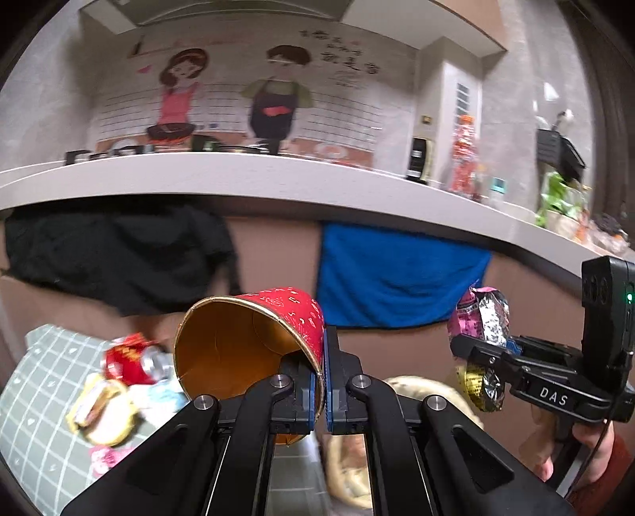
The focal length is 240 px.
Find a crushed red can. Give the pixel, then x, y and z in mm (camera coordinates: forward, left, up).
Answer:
(132, 361), at (276, 286, -143)

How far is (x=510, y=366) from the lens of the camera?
11.2 centimetres

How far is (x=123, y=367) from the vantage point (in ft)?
0.85

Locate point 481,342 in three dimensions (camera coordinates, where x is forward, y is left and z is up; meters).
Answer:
(0.145, -0.120, -0.055)

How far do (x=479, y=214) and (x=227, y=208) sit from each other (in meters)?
0.41

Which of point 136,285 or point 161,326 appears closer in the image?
point 136,285

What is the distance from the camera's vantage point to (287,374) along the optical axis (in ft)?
0.27

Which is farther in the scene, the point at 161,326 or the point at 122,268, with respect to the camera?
the point at 161,326

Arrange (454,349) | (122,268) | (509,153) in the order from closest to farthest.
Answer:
(454,349)
(122,268)
(509,153)

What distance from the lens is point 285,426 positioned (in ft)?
0.21

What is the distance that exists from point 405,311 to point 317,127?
2.342 feet

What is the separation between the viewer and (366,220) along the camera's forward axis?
1.144ft

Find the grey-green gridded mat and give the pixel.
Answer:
[36, 420]

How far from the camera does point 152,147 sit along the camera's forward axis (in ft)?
2.23

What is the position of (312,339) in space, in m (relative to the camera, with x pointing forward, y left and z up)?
(0.093, 0.002, -0.028)

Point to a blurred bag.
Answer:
(400, 387)

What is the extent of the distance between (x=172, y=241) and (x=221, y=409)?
0.28 meters

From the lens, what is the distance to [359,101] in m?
0.76

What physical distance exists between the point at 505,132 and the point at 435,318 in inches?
28.11

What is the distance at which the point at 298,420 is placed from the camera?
65 millimetres
